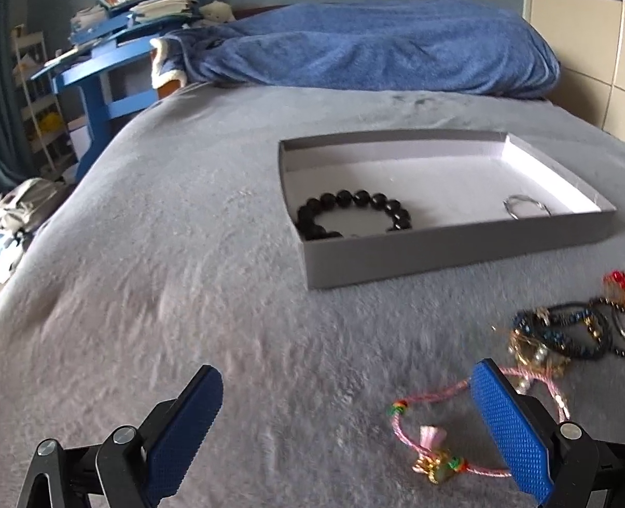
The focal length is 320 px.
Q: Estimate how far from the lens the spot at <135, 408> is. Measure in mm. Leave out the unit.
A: 133
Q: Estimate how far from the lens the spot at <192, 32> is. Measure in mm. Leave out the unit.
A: 893
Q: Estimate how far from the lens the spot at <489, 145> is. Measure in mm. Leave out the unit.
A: 345
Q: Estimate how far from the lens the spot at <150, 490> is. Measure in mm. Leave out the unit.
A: 53
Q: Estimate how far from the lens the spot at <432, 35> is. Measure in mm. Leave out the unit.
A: 861
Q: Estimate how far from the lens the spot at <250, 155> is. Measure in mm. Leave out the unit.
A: 391
